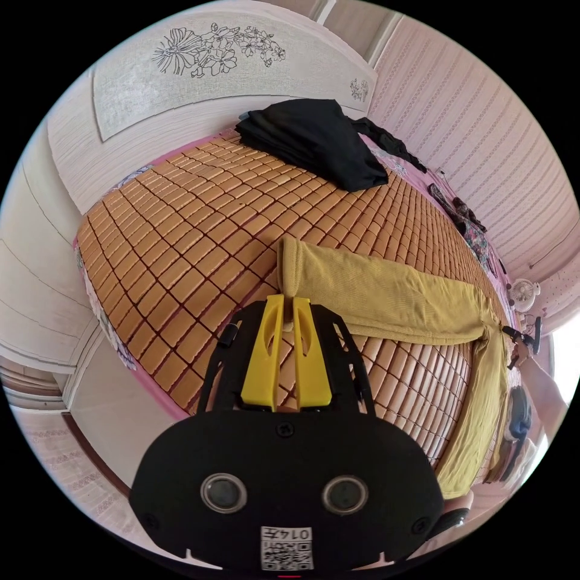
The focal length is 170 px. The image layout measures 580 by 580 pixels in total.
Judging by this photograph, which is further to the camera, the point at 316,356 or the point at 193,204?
the point at 193,204

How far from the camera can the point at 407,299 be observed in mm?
215

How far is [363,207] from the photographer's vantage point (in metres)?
0.297

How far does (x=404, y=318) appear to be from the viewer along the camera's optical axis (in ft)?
0.683

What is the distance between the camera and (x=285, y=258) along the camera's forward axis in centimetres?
18.9

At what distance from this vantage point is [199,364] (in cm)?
14.1

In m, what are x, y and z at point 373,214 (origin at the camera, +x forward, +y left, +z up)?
(0.297, -0.160, 0.160)

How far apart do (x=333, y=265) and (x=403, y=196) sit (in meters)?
0.439

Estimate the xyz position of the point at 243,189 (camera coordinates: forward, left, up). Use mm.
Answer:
(235, 80, 169)

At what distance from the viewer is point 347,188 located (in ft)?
0.970

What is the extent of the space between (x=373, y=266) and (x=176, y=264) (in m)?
0.250

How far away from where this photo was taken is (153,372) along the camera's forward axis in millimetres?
125

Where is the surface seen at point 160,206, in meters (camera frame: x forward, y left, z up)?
(0.189, 0.199, 0.134)

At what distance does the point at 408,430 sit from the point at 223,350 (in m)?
0.266

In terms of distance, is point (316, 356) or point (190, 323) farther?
point (190, 323)

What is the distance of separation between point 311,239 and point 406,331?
0.610 feet

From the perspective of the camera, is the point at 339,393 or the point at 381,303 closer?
the point at 339,393

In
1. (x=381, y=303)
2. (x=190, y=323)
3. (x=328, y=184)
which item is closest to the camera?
(x=190, y=323)

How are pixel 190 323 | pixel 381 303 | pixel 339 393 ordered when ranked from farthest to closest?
pixel 381 303 > pixel 190 323 > pixel 339 393

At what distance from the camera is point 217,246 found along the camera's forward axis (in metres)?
0.189

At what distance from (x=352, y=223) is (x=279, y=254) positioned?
6.18 inches

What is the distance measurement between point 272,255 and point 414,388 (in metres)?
0.267

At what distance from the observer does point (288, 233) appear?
0.221 meters
